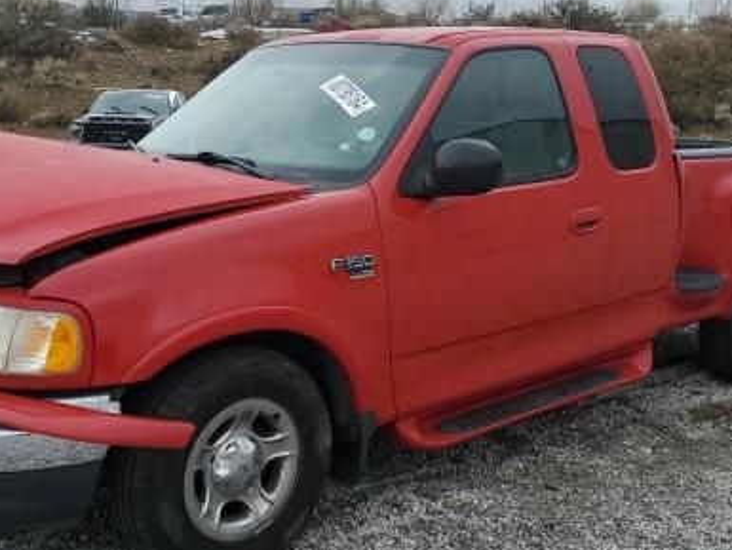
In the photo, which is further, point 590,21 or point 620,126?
point 590,21

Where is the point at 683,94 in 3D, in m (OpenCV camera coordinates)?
(8.45, -4.80, 27.16)

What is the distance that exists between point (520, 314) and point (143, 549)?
1832mm

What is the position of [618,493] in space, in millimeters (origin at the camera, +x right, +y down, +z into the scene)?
(1065, 923, 4232)

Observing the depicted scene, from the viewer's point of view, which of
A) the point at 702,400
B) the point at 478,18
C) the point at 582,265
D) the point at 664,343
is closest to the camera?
the point at 582,265

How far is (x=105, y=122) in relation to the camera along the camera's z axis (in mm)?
15256

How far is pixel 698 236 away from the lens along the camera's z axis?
5390 millimetres

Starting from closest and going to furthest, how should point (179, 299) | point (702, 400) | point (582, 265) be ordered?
point (179, 299)
point (582, 265)
point (702, 400)

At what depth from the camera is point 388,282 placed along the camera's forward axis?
361 cm

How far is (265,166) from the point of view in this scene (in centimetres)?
387

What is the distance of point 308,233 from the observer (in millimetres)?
3373

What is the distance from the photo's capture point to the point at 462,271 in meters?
3.87

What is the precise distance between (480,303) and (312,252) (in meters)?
0.89

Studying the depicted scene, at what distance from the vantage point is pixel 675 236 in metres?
4.92

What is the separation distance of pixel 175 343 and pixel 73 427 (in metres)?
0.40

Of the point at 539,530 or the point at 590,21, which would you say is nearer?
the point at 539,530

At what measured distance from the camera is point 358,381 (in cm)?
356

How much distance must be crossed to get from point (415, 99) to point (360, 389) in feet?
3.76

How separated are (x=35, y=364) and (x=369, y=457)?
1.98 meters

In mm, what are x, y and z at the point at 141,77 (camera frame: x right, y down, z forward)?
(-6858, -6036, 30342)

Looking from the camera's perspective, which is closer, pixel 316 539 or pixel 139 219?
pixel 139 219

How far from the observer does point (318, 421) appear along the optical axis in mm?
3463

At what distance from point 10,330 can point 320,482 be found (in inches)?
48.5
